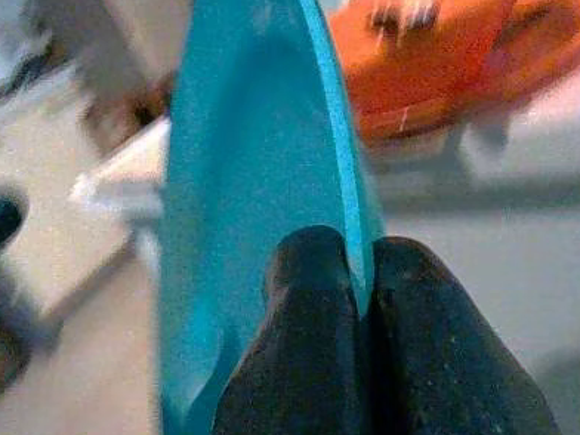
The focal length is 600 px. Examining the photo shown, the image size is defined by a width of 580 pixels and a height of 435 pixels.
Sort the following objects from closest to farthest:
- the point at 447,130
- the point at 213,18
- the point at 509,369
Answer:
the point at 509,369
the point at 213,18
the point at 447,130

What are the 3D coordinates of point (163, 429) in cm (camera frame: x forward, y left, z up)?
(24.9, 5.2, -8.7)

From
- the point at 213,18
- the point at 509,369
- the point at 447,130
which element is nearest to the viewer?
the point at 509,369

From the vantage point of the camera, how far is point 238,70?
0.196 metres

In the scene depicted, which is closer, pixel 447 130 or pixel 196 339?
pixel 196 339

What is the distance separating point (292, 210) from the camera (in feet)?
0.559

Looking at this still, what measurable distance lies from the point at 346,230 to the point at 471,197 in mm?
308

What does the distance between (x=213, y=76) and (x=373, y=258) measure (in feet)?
0.475

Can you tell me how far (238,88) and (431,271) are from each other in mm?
136

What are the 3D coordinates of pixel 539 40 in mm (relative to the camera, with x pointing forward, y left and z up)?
(384, -162, 115)

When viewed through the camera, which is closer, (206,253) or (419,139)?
(206,253)

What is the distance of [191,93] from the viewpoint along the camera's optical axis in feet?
0.749

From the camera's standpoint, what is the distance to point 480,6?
342 millimetres

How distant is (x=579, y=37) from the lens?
372 millimetres

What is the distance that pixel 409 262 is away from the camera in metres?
0.079

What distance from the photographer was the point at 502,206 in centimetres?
36.5

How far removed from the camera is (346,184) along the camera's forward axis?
8.5 cm

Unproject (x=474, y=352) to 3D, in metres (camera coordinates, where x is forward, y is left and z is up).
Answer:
(0.064, -0.020, -0.014)

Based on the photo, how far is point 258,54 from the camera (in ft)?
0.588

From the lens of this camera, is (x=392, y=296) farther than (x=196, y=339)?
No

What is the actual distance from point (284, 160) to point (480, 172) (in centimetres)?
21.2

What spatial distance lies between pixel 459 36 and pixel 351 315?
0.309 m

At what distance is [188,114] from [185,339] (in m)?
0.090
